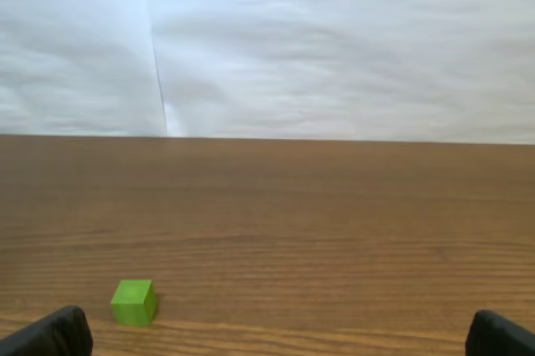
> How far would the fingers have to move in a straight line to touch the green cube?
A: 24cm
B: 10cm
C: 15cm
A
